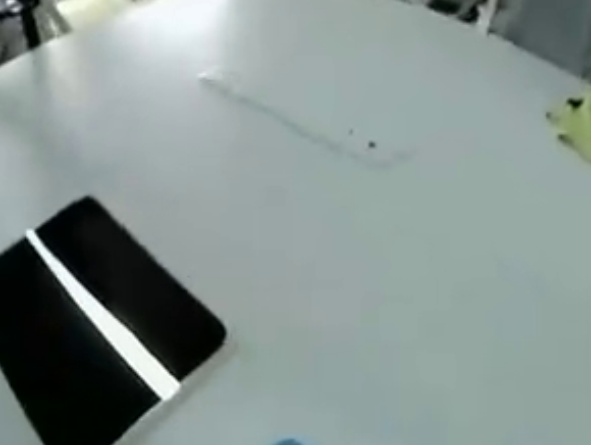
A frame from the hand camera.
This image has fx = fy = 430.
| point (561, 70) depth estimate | 29 in. |
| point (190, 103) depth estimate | 21 in. |
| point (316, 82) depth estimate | 23 in. |
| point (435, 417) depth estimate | 10 in. |
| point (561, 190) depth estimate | 18 in. |
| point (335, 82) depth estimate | 23 in. |
